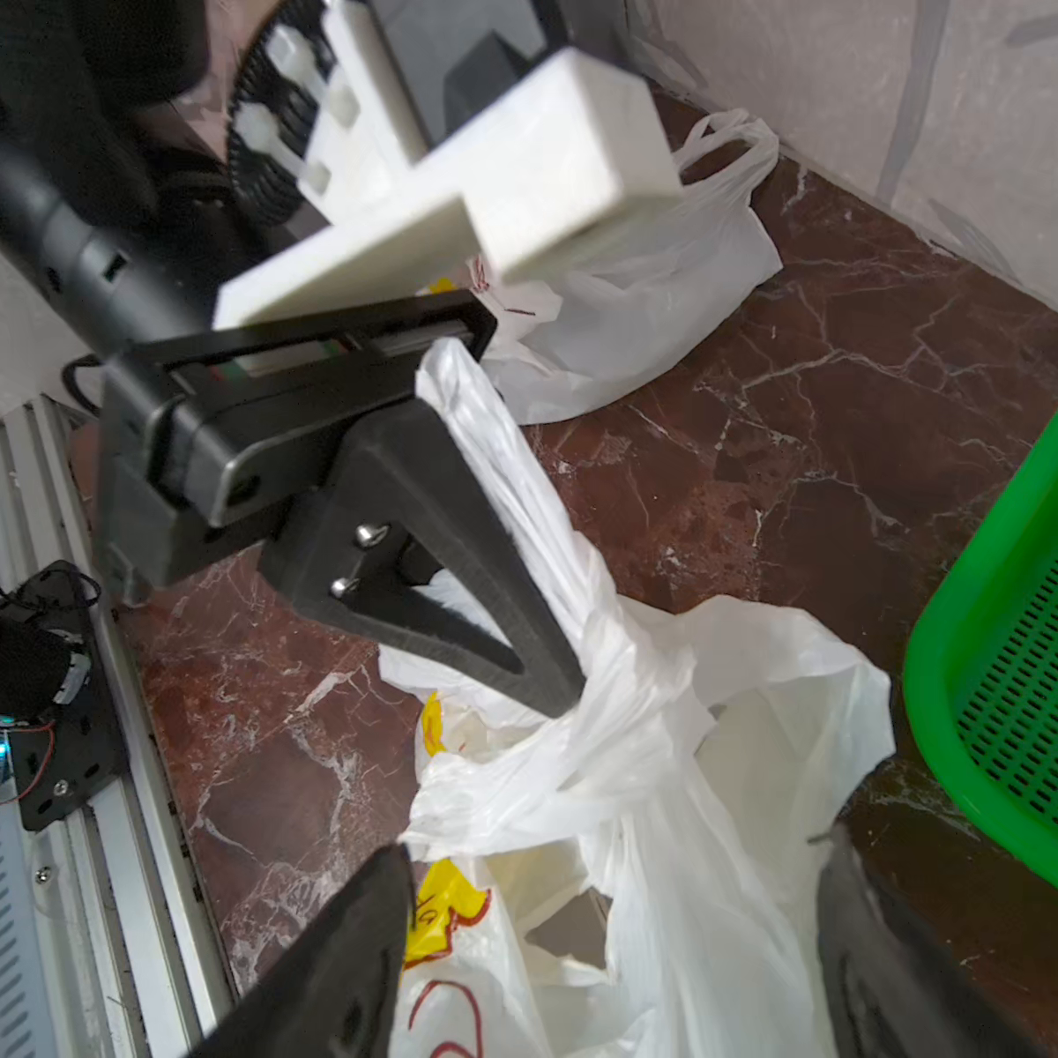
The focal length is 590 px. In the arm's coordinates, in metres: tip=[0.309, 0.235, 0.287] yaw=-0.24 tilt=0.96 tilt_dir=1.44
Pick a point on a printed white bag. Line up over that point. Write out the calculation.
Printed white bag: at (595, 332)
Where the gripper would land: (685, 873)
Offset right in the picture ≈ -0.053 m
Offset up in the picture ≈ 0.359 m
Picture right, in the arm's axes = (cos(yaw), sin(yaw)) = (cos(-0.24), sin(-0.24)) = (0.971, -0.238)
Picture up, in the arm's axes = (-sin(yaw), cos(yaw)) = (0.238, 0.971)
Move = offset right * picture right + offset up * picture up = -0.053 * (0.971, -0.238) + 0.359 * (0.238, 0.971) = (0.034, 0.361) m
Target = tip + move = (0.309, 0.235) + (0.034, 0.361) = (0.343, 0.596) m
Distance to move = sqrt(0.034^2 + 0.361^2) = 0.363 m
Already lined up (within 0.02 m)? 0.363 >= 0.02, so no
